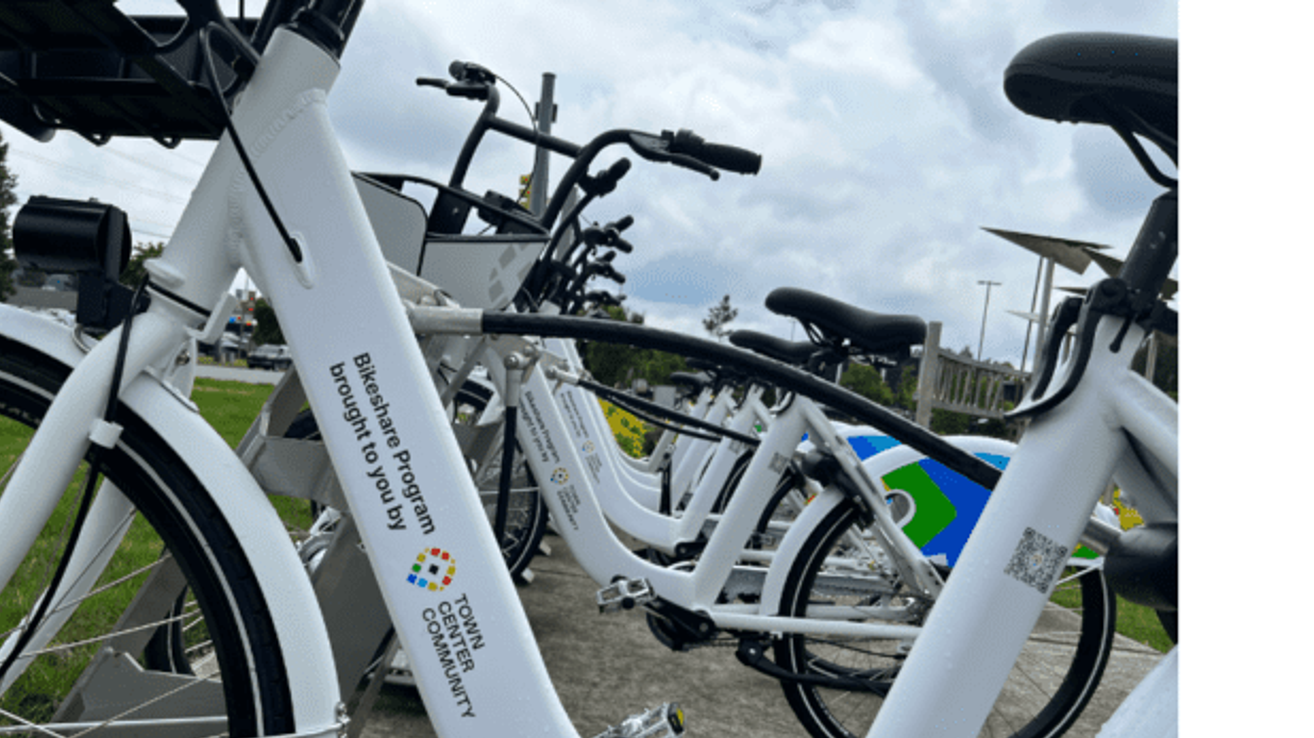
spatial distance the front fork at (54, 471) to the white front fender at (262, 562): 18cm
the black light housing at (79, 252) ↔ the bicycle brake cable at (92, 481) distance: 19cm
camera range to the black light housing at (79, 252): 93cm
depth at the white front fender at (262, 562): 89cm
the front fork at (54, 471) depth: 88cm
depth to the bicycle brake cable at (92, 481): 91cm
